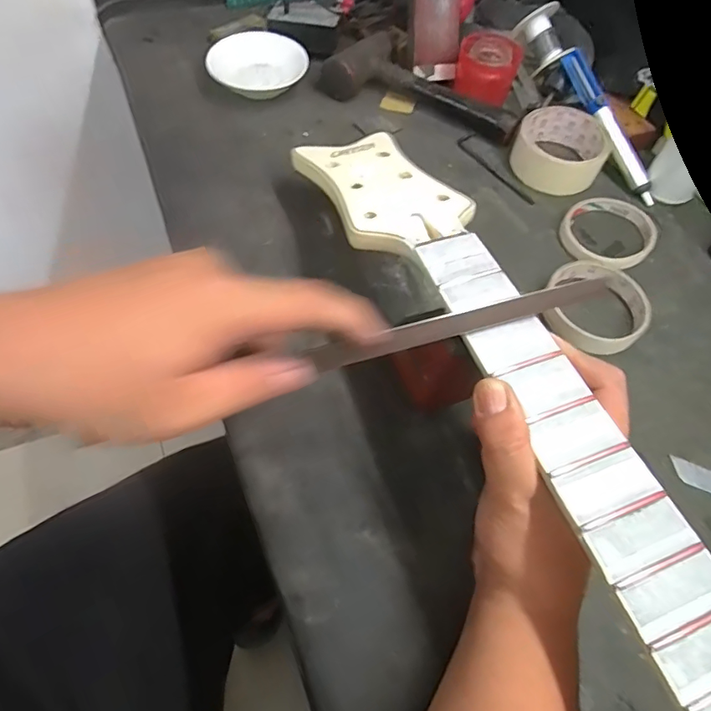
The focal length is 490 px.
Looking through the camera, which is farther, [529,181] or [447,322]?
[529,181]

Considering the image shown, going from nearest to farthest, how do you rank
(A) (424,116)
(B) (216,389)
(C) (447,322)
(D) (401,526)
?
(B) (216,389), (C) (447,322), (D) (401,526), (A) (424,116)

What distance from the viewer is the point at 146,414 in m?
0.200

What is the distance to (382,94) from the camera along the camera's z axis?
55.4cm

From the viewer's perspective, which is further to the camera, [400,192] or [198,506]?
[198,506]

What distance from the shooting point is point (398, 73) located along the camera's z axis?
1.751ft

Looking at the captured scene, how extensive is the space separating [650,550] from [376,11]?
62.7cm

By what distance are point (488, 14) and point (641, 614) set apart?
0.649 m

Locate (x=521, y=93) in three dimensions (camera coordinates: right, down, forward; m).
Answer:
(0.192, -0.304, 0.567)

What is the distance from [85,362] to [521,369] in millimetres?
207

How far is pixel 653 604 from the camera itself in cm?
20.5

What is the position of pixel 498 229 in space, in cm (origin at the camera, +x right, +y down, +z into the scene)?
(13.4, -11.8, 46.0)

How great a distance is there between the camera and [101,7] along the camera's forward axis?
0.574m

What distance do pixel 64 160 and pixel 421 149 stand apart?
578 millimetres

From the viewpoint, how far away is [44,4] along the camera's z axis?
56.7 cm

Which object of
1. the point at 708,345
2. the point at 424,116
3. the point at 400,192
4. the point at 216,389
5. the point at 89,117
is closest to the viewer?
the point at 216,389

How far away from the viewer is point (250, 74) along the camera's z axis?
0.543 metres

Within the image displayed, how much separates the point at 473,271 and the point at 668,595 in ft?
0.621

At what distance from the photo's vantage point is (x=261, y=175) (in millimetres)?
475

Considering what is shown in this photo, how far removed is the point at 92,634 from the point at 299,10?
2.123ft

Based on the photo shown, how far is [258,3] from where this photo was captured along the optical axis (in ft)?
2.051

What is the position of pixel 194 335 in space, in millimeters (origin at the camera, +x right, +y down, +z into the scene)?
(-64, -8, 194)
